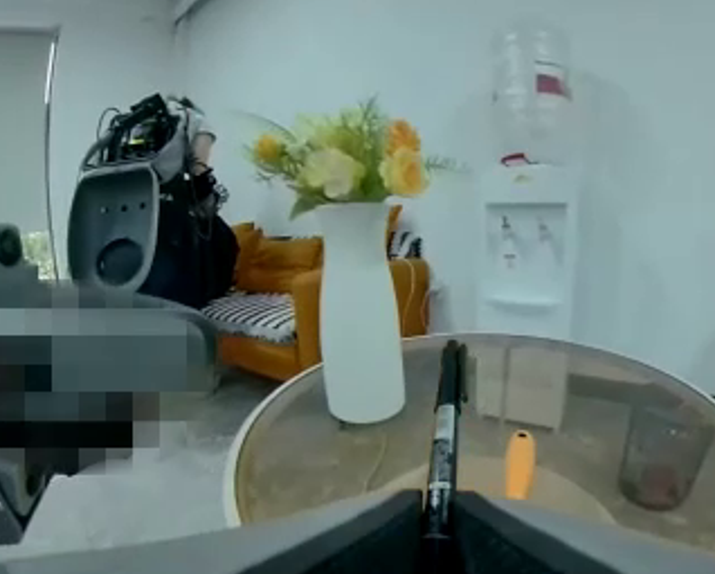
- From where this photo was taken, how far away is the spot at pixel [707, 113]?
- Roughly 27.7 in.
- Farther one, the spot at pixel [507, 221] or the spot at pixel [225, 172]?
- The spot at pixel [225, 172].
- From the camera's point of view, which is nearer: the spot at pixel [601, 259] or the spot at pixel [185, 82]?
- The spot at pixel [601, 259].
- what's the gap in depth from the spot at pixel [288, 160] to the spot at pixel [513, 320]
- Roughly 24.1 in.
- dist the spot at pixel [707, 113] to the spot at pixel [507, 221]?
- Roughly 32.8 in.
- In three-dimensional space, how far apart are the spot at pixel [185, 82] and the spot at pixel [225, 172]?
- Roughly 46.3 in.
